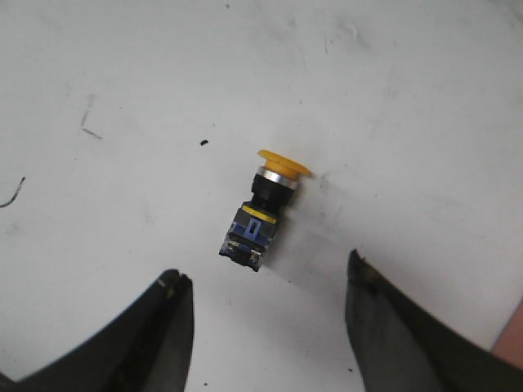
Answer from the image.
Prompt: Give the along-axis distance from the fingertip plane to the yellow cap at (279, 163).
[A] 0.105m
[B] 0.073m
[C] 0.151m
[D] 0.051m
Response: C

